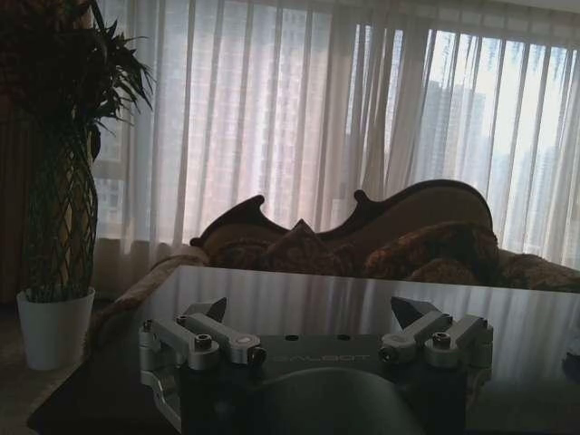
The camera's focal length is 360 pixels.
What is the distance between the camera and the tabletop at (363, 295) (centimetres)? 60.6
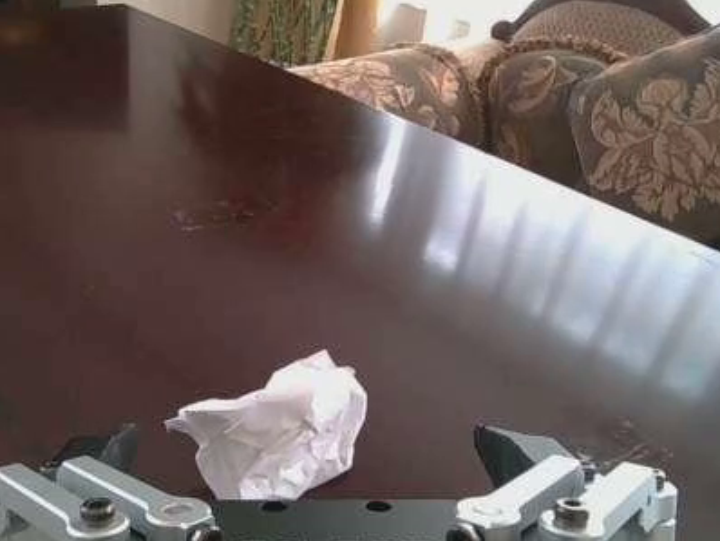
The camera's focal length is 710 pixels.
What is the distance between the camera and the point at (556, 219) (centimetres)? 43.7
